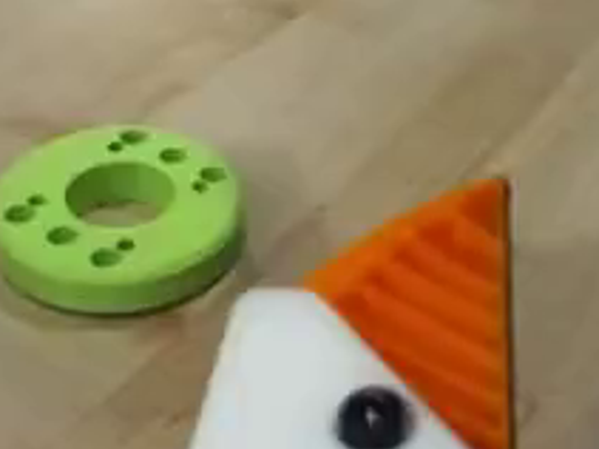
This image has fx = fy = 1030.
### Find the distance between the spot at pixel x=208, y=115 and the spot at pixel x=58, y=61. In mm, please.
77 mm

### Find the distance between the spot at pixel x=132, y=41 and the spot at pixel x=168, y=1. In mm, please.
42 mm

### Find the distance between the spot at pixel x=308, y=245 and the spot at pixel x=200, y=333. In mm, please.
60 mm

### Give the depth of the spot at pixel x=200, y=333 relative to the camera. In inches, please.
14.9 in

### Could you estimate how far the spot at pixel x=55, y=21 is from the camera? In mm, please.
528 mm

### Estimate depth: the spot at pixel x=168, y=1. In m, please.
0.549 m

